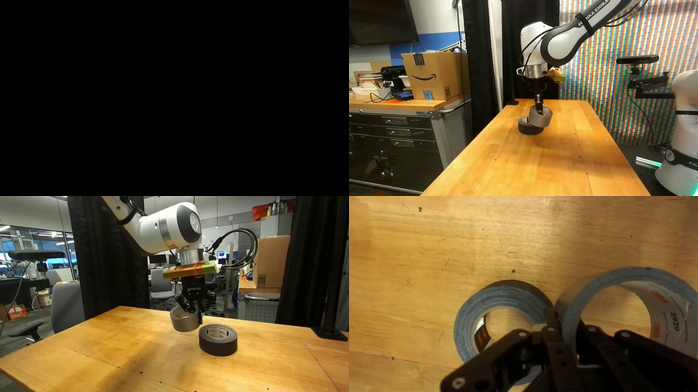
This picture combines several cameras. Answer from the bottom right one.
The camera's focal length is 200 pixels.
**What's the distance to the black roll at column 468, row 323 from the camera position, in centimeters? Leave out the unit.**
23.8

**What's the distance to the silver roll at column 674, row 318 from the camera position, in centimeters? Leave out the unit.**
15.5

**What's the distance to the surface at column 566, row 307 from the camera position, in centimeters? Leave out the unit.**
13.5

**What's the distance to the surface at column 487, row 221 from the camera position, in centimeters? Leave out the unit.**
25.3

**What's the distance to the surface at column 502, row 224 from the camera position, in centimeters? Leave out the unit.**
25.2

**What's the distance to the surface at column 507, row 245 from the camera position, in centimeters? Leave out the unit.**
25.8

